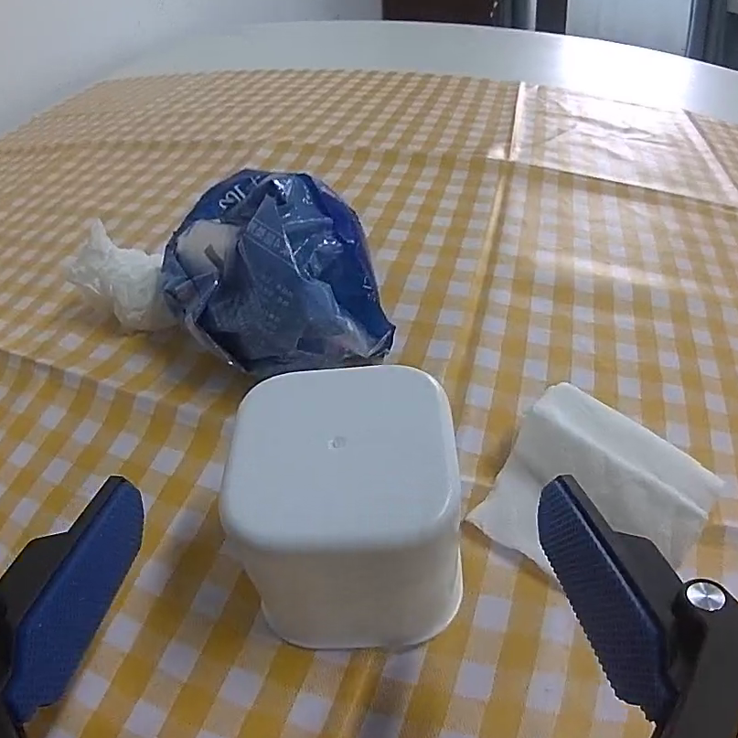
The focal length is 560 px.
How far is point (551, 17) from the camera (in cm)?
269.4
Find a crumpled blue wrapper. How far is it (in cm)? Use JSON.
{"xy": [277, 284], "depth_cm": 21.8}
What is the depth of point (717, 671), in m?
0.05
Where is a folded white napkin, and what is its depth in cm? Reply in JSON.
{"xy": [606, 481], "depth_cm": 16.4}
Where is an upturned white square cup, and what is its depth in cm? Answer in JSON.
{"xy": [346, 490], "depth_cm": 12.3}
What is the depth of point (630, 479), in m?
0.16
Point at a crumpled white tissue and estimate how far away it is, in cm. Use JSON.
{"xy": [117, 275], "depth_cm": 26.2}
